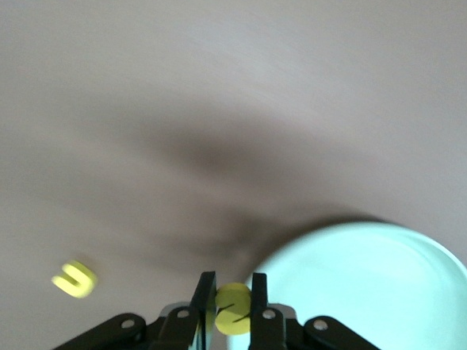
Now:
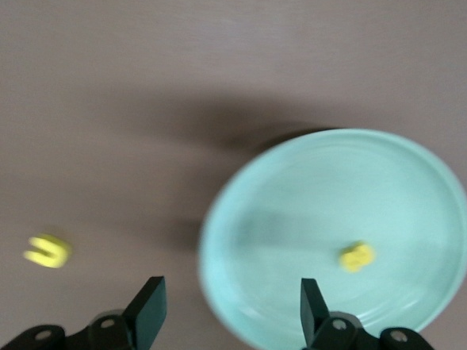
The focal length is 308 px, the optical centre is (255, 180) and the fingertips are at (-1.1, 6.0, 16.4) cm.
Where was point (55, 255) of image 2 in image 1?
[81, 284]
